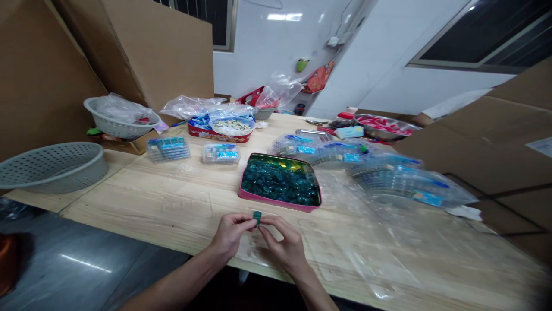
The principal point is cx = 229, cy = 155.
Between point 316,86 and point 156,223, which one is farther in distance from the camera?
point 316,86

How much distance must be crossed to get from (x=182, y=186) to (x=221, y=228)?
24.1 cm

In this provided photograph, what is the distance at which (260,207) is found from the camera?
16.24 inches

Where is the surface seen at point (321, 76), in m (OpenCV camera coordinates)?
(0.952, -1.085, 1.395)

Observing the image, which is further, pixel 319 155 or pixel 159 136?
pixel 159 136

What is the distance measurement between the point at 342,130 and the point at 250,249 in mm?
971

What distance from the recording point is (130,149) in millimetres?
578

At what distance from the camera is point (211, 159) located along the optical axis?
21.40 inches

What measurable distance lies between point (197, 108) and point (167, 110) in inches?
9.68

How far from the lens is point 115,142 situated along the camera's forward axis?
0.570m

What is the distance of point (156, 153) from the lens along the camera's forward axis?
20.05 inches

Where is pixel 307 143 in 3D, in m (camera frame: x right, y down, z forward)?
(0.319, -0.063, 0.553)

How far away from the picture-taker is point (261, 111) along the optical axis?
2.956 feet

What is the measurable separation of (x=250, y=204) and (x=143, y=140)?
1.773ft

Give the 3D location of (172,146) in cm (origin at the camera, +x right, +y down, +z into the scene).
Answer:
(-22.5, -4.6, 52.6)

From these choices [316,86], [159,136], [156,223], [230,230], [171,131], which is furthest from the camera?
[316,86]

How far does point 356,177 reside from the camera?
1.769 ft

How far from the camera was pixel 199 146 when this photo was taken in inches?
25.39

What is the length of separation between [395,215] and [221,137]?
711 mm

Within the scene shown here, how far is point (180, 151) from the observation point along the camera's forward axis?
554mm

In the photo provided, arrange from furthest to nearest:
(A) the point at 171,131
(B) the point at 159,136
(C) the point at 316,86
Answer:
(C) the point at 316,86 > (A) the point at 171,131 > (B) the point at 159,136

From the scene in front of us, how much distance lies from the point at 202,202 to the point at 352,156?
0.600m

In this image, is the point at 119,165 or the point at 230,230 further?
the point at 119,165
